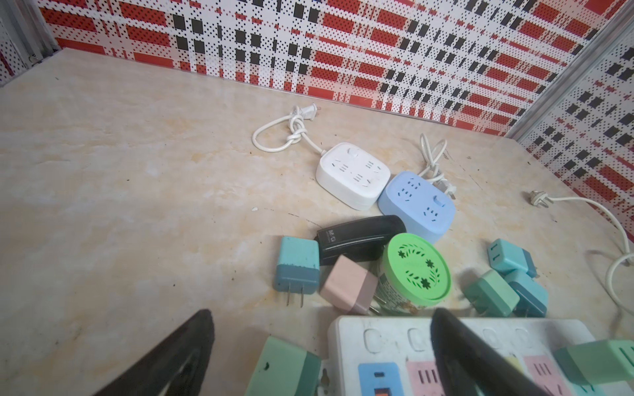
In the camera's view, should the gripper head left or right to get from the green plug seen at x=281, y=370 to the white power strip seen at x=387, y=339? Right.
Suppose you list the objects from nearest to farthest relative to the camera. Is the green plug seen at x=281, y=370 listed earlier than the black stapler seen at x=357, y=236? Yes.
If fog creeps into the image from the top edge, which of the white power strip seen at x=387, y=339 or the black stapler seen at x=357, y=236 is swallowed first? The black stapler.
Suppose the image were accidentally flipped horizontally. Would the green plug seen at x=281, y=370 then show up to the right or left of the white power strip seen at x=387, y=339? Right.
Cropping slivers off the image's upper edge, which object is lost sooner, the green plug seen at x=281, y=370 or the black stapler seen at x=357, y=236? The black stapler.
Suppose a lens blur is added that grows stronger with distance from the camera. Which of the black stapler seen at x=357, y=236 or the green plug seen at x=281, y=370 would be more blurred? The black stapler.
